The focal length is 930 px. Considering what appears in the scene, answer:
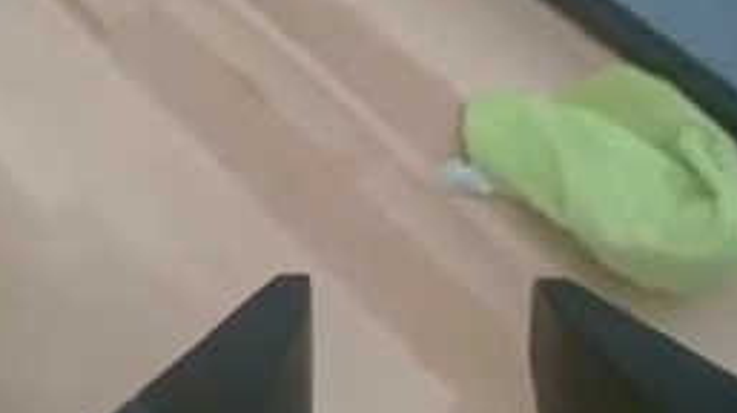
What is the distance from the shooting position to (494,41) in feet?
1.978

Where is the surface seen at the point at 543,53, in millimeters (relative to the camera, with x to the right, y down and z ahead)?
(114, -101, 601)

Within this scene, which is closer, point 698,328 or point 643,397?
point 643,397

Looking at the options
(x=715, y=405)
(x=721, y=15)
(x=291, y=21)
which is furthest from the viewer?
(x=721, y=15)

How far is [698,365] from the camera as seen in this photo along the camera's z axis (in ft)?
0.263

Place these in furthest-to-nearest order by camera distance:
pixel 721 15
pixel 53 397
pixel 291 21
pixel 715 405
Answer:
pixel 721 15, pixel 291 21, pixel 53 397, pixel 715 405

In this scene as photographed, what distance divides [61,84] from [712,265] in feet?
1.279

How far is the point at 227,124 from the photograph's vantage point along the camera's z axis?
56.0 centimetres

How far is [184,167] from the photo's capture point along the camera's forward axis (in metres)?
0.544

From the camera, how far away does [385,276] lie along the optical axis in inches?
20.44

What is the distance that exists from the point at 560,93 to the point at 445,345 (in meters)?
0.187

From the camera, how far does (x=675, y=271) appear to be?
0.484 metres

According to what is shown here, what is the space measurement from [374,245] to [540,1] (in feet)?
0.711

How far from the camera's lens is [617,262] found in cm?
50.3

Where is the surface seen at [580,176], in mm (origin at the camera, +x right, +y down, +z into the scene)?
(116, -17, 508)

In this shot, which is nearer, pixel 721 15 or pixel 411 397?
pixel 411 397

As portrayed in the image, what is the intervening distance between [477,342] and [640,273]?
0.095m

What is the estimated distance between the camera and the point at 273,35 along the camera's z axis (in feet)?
1.951

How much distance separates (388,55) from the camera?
0.593 metres

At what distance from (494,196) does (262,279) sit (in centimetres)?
14.5

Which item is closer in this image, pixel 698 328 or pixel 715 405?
pixel 715 405

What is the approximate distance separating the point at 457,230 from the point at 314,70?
5.52 inches

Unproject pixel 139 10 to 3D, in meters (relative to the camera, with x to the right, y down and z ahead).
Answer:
(-0.150, -0.129, 0.599)
